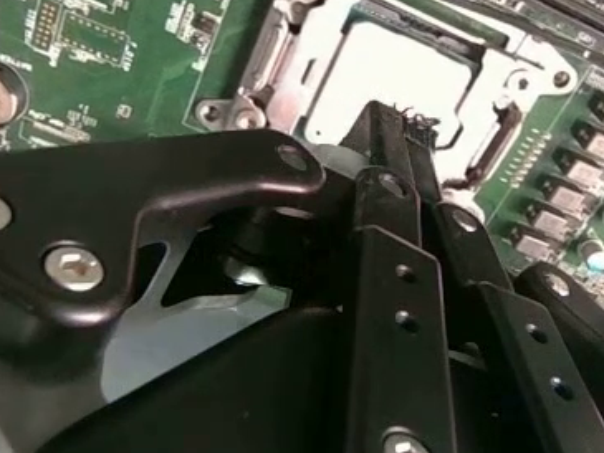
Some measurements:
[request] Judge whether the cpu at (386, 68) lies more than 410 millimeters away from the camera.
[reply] nope
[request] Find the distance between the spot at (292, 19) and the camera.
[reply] approx. 187 millimeters
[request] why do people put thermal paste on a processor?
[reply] It fills tiny air gaps so heat moves better from the processor to the heatsink.
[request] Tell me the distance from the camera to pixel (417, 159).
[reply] approx. 145 millimeters
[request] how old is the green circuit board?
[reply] Can't tell the board's age from a photo.
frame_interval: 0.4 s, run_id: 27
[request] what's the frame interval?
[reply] 0.4 s
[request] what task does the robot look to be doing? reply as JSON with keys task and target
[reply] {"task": "working at the processor socket, possibly brushing it", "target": "processor socket on a green circuit board"}
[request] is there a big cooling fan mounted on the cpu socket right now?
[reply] No, there's no fan on the socket.
